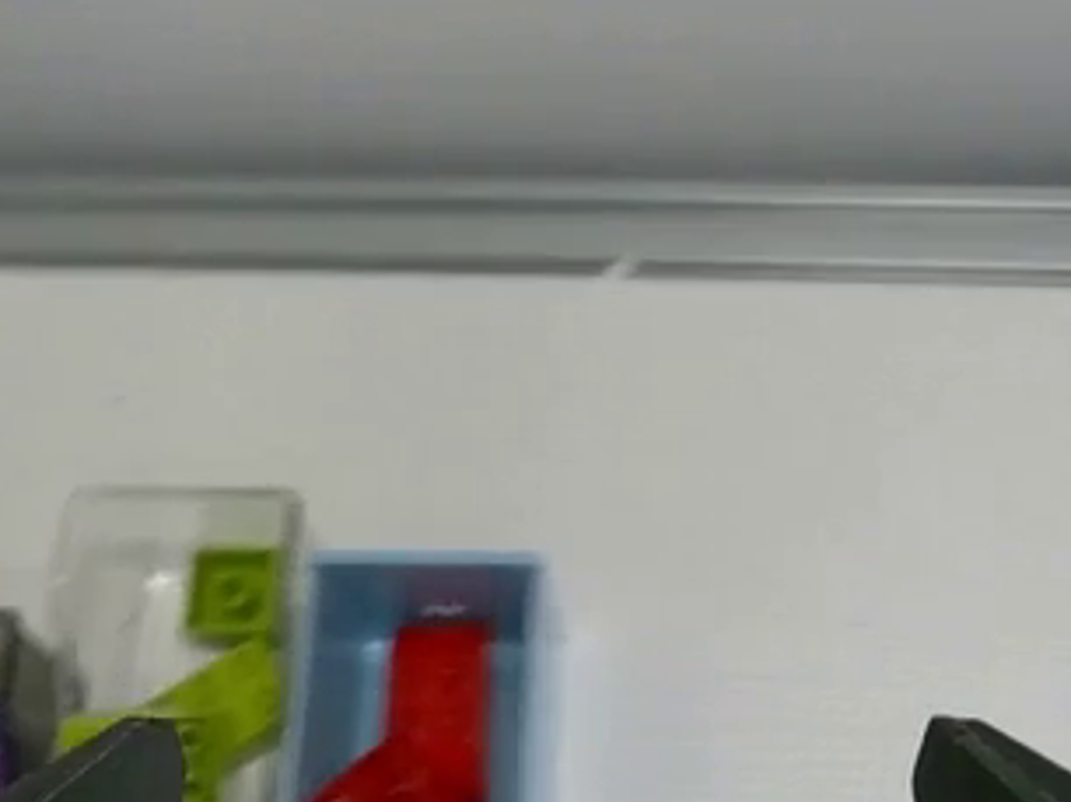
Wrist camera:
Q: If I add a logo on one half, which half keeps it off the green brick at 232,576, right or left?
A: Right
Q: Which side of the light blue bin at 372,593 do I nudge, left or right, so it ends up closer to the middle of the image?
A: Left
